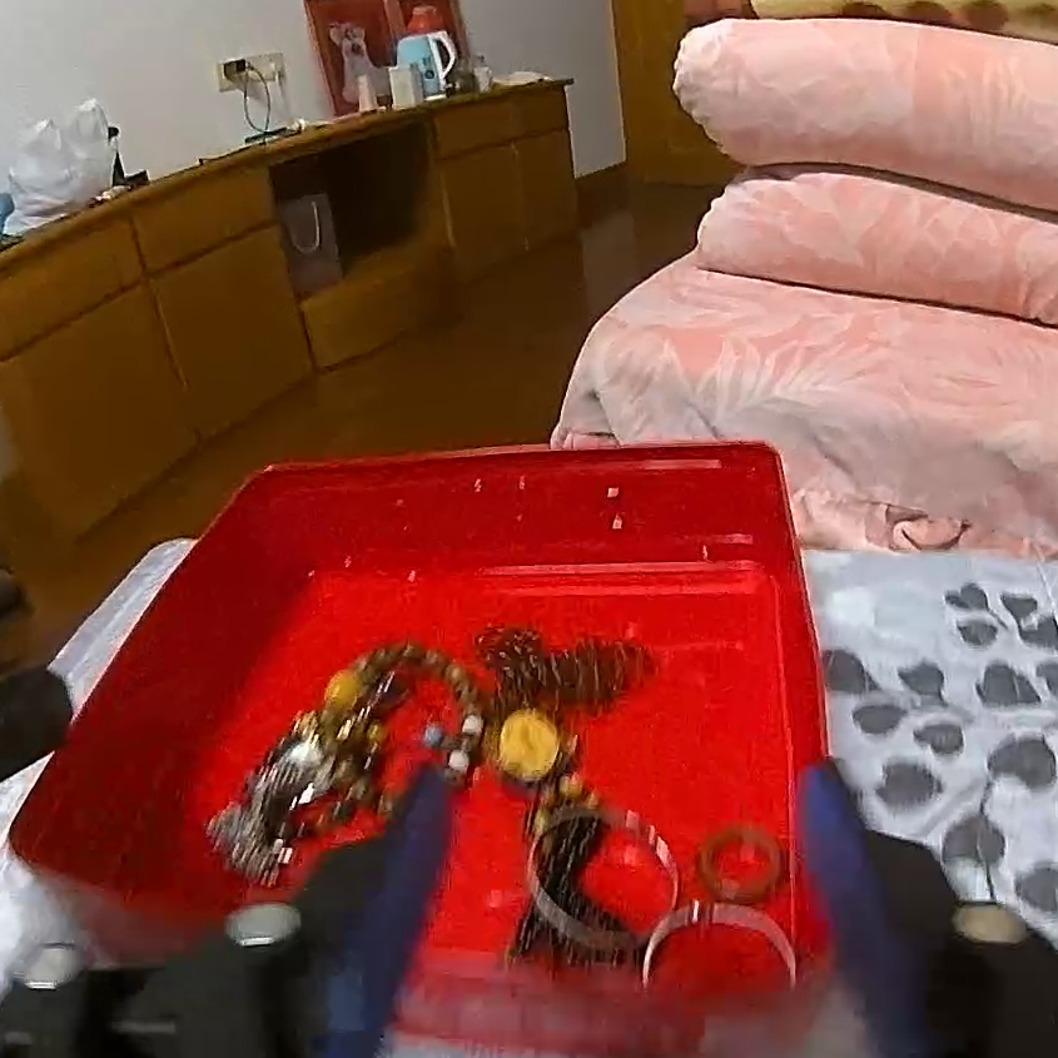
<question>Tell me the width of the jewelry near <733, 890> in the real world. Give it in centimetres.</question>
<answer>2.8 cm</answer>
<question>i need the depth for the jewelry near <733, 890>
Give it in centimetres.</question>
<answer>23.1 cm</answer>
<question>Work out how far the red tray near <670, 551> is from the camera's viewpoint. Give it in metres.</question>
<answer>0.354 m</answer>
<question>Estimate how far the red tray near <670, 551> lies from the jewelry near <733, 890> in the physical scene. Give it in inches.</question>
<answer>6.6 in</answer>
